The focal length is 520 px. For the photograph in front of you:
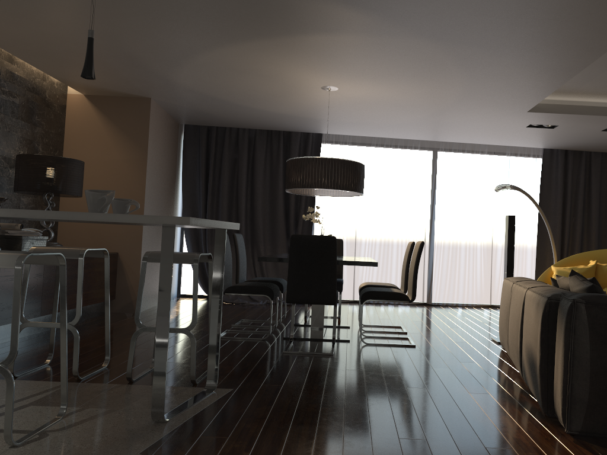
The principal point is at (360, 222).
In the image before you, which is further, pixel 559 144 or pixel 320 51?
pixel 559 144

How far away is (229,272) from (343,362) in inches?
62.9

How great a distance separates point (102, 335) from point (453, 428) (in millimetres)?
3368

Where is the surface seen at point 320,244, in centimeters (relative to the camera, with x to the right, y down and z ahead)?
(-33, 18, 421)

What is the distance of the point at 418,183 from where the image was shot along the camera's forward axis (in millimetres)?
8186

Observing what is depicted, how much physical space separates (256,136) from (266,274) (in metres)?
2.05

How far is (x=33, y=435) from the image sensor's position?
2275 mm

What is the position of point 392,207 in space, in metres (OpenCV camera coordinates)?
(0.50, -0.23, 8.18)

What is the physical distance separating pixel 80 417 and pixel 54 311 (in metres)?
1.29

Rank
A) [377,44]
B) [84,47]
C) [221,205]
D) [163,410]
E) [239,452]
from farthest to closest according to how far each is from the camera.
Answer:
1. [221,205]
2. [84,47]
3. [377,44]
4. [163,410]
5. [239,452]

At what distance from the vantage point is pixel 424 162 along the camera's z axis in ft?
27.0

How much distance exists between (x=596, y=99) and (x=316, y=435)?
5.15 m

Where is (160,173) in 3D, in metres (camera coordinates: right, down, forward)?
(-2.54, -0.62, 6.60)

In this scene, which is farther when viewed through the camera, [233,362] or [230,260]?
[230,260]

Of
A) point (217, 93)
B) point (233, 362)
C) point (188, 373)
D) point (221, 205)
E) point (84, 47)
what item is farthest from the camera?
point (221, 205)

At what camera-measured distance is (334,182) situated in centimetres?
496

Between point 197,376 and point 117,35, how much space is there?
279cm

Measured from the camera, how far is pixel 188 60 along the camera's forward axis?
186 inches

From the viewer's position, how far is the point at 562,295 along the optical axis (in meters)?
2.79

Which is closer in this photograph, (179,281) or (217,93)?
(217,93)

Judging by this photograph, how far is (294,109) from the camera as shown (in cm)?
632

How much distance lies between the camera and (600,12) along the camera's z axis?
3.43 m

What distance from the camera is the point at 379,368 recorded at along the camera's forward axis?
3.83 m
